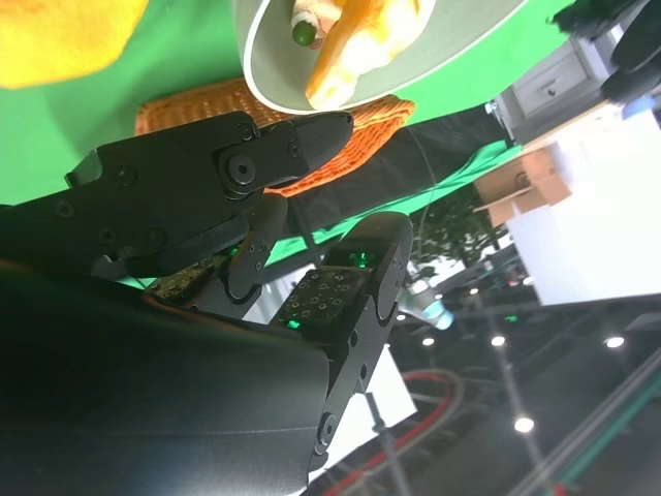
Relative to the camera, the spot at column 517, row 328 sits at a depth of 6.291 metres.
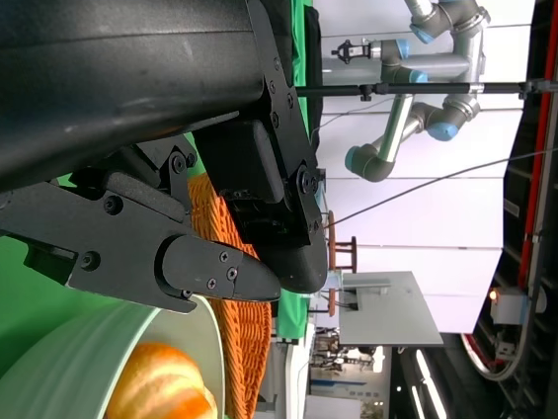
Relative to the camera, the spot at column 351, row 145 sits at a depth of 2.159 metres.
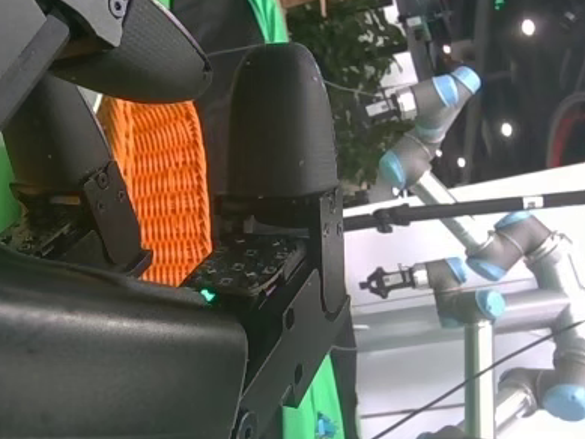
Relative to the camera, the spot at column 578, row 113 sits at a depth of 6.112 metres.
